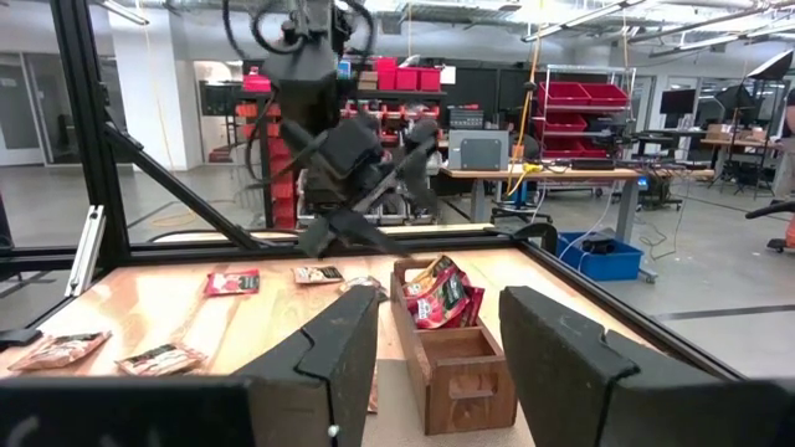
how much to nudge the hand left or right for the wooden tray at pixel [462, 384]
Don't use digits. Right four centimetres.
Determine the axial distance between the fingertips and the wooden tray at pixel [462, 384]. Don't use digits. Seventeen centimetres.
